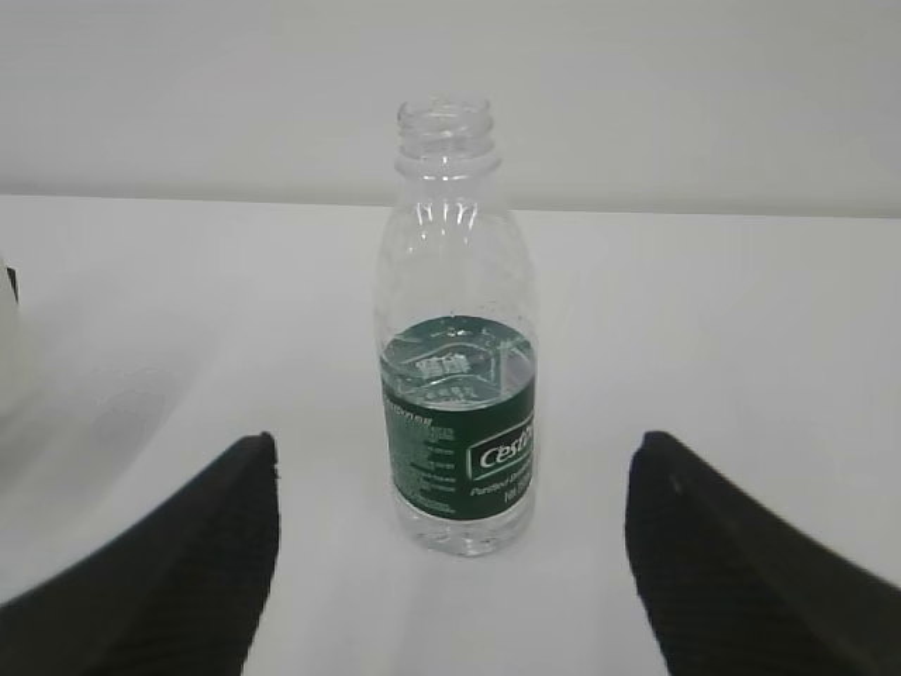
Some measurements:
Question: Does the direction the gripper faces take it within 2.4 cm of the bottle seen at (x=458, y=366)? Return a boolean.
Answer: false

